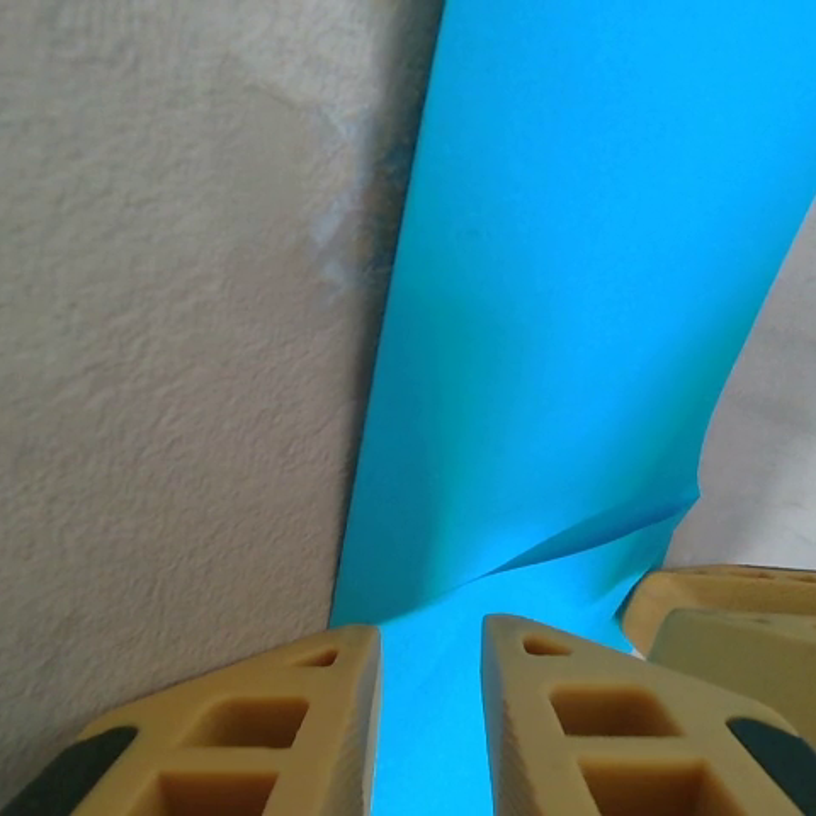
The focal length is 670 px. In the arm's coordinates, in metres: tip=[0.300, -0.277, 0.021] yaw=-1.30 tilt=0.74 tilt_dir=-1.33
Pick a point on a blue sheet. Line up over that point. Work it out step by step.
Blue sheet: at (623, 160)
Going straight down, the gripper lands at: (403, 628)
Gap right in the image ~ 0.037 m
Gap up in the image ~ 0.062 m
Image right, in the arm's axes = (cos(yaw), sin(yaw)) = (cos(-1.30), sin(-1.30)) = (0.267, -0.964)
Image up, in the arm's axes = (-sin(yaw), cos(yaw)) = (0.964, 0.267)
Move = gap right * image right + gap up * image up = 0.037 * (0.267, -0.964) + 0.062 * (0.964, 0.267) = (0.070, -0.019) m
Goal = tip + move = (0.300, -0.277) + (0.070, -0.019) = (0.370, -0.296) m
Length of the move = sqrt(0.070**2 + (-0.019)**2) = 0.073 m
Already lined up (within 0.02 m)? 0.073 >= 0.02, so no
